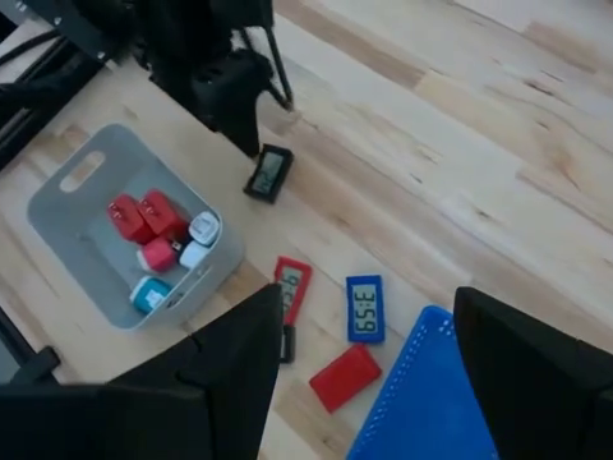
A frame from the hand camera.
- pixel column 54, row 436 distance from viewpoint: 1.5 in
- distance camera to the black display near column 268, row 173: 18.5 in
- lens-to-pixel column 176, row 238 distance: 17.7 in
- depth of pixel column 598, row 42: 17.2 in
- depth of pixel column 160, row 228: 16.9 in
- pixel column 497, row 343 observed depth: 3.2 in
- pixel column 572, row 340 depth value: 2.8 in
